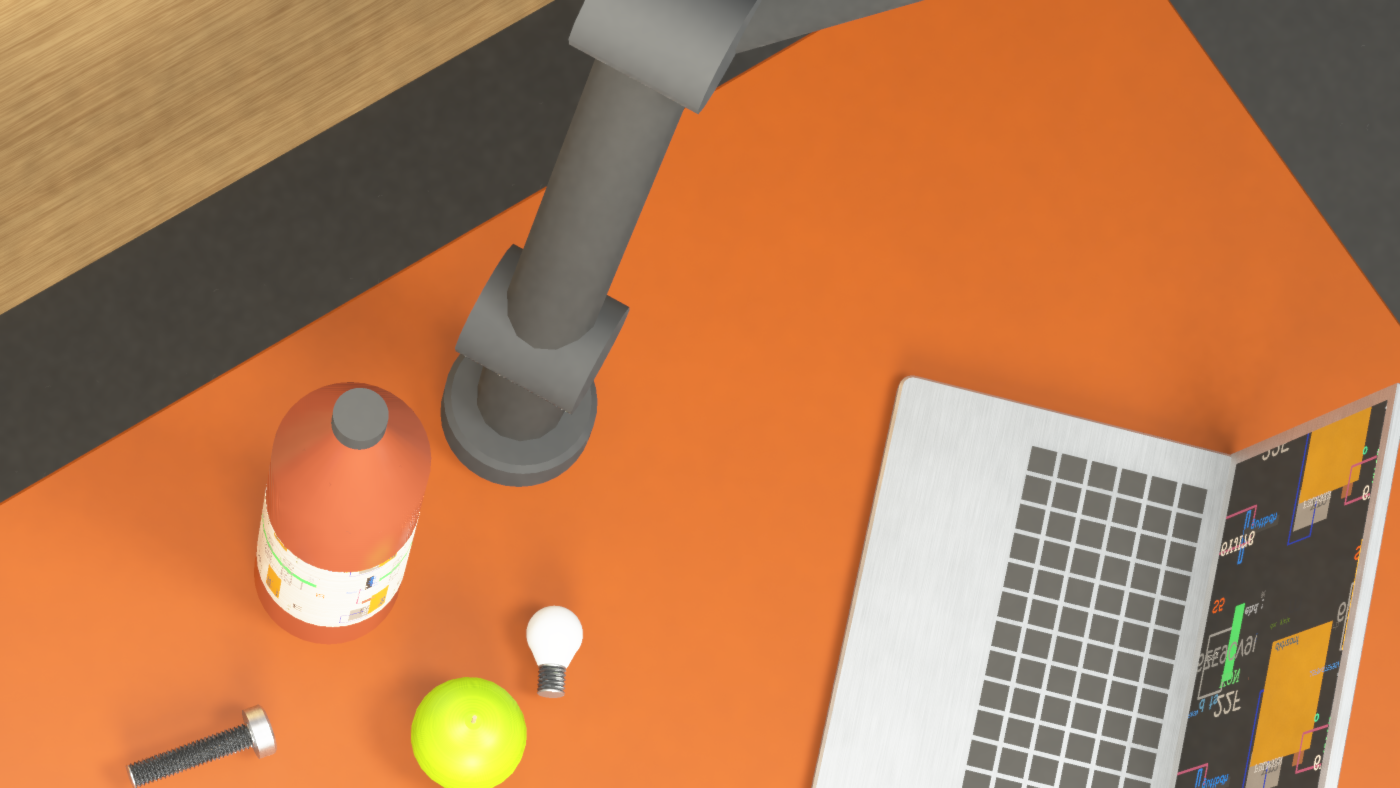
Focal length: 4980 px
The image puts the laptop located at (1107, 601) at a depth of 3.01 m.
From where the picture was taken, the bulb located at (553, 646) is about 2.94 m away.
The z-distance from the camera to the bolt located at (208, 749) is 2.90 m.
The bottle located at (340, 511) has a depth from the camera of 2.72 m.
